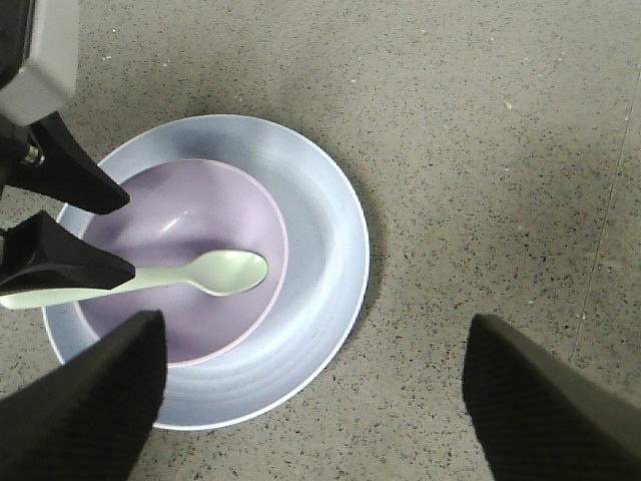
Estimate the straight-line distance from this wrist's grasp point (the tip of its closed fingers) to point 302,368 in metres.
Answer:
0.20

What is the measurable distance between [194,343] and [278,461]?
3.47 inches

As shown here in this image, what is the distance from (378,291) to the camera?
34.5 centimetres

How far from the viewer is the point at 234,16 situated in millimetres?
473

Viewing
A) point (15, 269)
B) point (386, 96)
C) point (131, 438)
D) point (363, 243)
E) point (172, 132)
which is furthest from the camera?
point (386, 96)

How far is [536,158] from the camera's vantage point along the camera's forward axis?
0.38 meters

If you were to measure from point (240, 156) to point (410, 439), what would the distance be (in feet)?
0.77

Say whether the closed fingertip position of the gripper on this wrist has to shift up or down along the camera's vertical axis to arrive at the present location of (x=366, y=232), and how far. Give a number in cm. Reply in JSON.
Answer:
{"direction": "up", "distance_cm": 2.5}

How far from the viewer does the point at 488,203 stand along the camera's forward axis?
0.37 metres

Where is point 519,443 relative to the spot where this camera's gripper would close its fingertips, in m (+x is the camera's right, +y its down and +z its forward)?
(0.036, 0.009, -0.031)

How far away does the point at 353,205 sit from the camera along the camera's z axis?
345mm

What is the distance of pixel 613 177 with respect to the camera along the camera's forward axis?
37.2 centimetres

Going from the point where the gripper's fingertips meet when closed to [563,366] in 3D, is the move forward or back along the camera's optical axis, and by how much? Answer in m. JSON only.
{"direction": "back", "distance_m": 0.029}

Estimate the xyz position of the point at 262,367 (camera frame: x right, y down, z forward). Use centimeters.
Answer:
(-3.6, 9.1, 31.7)

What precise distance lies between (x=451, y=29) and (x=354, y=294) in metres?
0.27

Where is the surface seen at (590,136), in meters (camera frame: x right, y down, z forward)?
(0.211, -0.069, 0.388)

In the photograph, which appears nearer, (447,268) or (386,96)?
(447,268)

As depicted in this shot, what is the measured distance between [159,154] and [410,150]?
195mm

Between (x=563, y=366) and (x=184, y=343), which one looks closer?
(x=563, y=366)

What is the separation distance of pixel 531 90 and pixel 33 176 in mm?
367

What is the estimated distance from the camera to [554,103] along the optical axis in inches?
15.85

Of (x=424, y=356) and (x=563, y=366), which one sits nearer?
(x=563, y=366)

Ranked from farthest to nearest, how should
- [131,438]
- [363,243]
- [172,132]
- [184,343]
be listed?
1. [172,132]
2. [363,243]
3. [184,343]
4. [131,438]

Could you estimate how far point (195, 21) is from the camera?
1.555 ft

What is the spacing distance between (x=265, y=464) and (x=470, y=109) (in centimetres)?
30.4

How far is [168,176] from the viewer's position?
1.111 feet

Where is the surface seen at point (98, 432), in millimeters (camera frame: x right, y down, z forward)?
(-34, 32, 76)
